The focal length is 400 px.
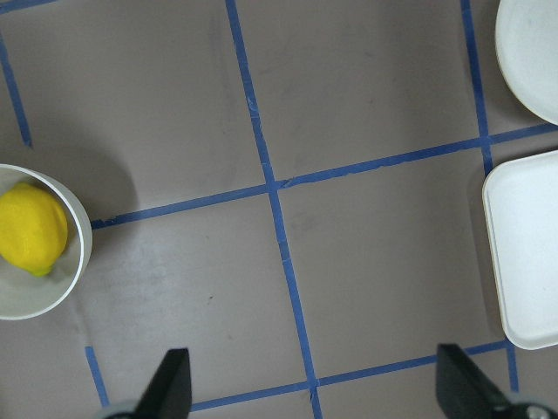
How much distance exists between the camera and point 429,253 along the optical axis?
0.455 metres

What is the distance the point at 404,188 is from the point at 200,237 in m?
0.232

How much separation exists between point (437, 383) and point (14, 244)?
1.300ft

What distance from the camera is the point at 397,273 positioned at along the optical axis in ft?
1.503

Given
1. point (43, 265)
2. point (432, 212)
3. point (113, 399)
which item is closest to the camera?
point (43, 265)

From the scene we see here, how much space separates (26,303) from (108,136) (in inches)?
7.44

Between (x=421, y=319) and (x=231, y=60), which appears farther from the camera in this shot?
(x=421, y=319)

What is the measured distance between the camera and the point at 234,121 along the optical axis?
16.87 inches

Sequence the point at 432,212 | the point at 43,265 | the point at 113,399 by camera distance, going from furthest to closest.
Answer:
the point at 113,399, the point at 432,212, the point at 43,265

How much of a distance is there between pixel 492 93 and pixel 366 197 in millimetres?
172

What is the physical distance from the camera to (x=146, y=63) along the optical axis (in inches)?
16.44

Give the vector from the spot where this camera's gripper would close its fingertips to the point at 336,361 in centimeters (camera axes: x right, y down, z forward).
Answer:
(5.1, 12.2, 31.4)

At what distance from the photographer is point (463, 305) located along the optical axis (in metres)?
0.466

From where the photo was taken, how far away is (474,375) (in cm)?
12.2

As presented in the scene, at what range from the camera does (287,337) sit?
468mm

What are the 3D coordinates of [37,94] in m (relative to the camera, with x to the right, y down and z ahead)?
(-0.259, -0.118, 0.421)

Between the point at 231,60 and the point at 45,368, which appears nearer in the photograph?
the point at 231,60

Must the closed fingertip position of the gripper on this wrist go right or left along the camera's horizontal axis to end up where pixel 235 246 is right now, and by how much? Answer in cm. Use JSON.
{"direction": "left", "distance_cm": 6.5}

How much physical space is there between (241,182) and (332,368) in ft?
0.798

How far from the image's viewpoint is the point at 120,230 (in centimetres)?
44.5

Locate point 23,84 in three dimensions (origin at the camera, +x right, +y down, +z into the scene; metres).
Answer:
(-0.272, -0.128, 0.419)

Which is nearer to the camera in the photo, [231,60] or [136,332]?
[231,60]

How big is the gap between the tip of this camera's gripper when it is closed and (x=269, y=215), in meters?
0.291

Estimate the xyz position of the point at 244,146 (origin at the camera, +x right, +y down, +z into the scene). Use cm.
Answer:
(-4.3, -6.5, 43.3)

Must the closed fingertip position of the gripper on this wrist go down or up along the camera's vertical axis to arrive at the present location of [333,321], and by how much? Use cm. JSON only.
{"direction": "down", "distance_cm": 7.3}

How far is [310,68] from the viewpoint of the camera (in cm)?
42.1

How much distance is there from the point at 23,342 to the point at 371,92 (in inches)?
19.12
